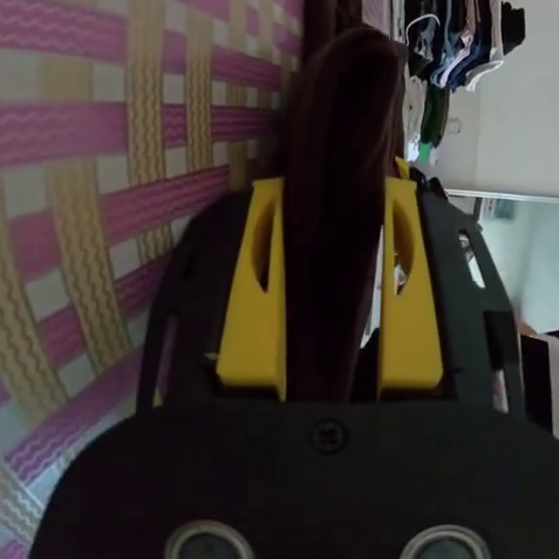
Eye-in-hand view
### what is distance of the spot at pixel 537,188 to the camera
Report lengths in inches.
About 76 inches from the camera.

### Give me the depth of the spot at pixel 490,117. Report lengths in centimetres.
Roughly 185 centimetres.

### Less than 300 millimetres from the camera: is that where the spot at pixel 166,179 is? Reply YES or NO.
YES

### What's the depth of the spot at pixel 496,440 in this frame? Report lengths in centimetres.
Depth: 5 centimetres.

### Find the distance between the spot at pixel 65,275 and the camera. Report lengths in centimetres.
Around 9 centimetres.

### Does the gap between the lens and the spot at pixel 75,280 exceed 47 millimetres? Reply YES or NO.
YES

